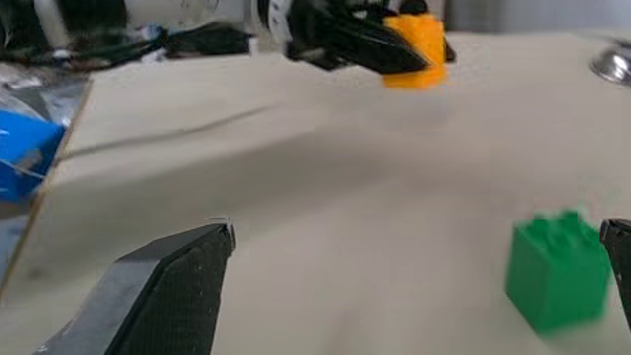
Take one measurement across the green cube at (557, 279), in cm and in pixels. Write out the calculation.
True span ≈ 5.1 cm
Endpoints: (541, 216), (570, 325)
Span in pixels = √((570 − 541)² + (325 − 216)²) = 113 px
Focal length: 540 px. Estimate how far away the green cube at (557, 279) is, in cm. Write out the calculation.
Distance from the camera = focal length × true span / span in pixels = 540 × 5.1 / 113 = 24.4 cm
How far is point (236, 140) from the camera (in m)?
0.434
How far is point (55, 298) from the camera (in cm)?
27.3
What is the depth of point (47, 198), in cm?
35.9
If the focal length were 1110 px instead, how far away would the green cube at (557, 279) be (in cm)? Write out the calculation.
Distance from the camera = focal length × true span / span in pixels = 1110 × 5.1 / 113 = 50.1 cm
